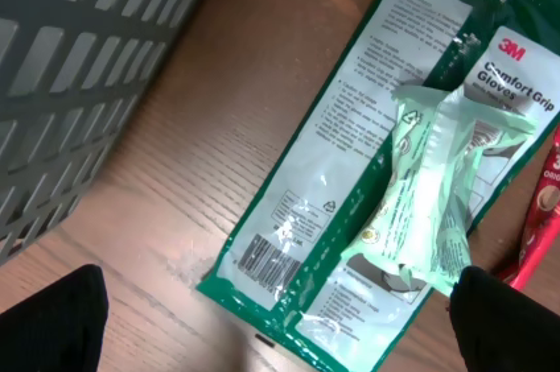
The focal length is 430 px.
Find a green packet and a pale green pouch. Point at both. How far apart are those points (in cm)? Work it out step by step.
Green packet: pixel (488, 21), depth ≈ 26.0 cm
Pale green pouch: pixel (414, 244), depth ≈ 24.5 cm
Difference across the image ≈ 14.1 cm
Depth difference = 26.0 − 24.5 = 1.5 cm
Total distance = √(difference across the image² + depth difference²) = √(14.1² + 1.5²) = 14.2 cm
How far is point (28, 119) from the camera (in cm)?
15.6
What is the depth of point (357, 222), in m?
0.282
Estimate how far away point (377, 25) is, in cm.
27.1
